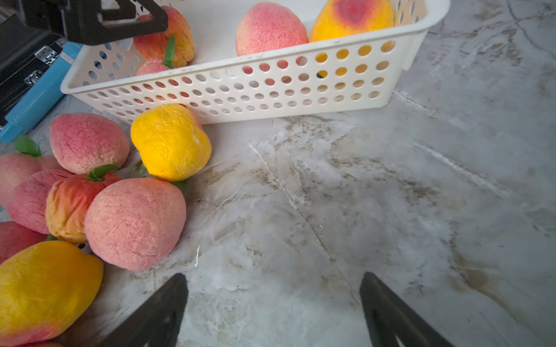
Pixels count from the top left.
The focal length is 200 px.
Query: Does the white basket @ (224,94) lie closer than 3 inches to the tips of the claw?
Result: No
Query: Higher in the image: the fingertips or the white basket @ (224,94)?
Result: The white basket @ (224,94)
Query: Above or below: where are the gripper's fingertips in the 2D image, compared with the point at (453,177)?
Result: Below
